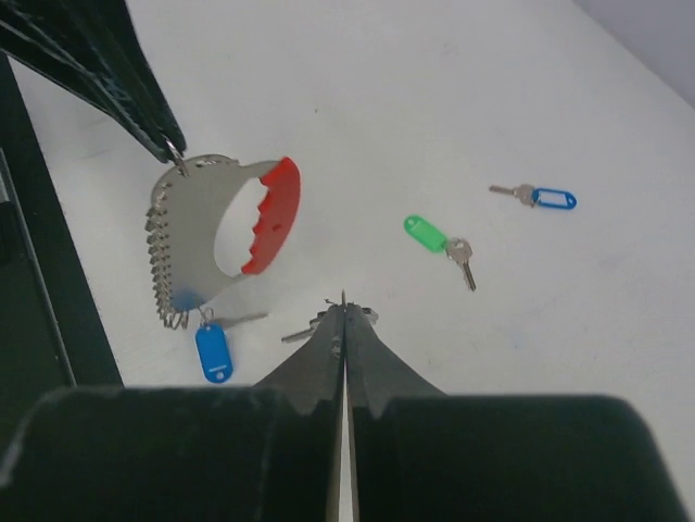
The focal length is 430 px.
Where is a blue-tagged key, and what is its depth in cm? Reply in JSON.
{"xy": [211, 339], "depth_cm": 33.6}
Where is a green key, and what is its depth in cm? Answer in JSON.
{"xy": [418, 227], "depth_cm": 40.9}
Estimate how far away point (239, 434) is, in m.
0.032
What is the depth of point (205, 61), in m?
0.486
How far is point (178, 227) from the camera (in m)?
0.209
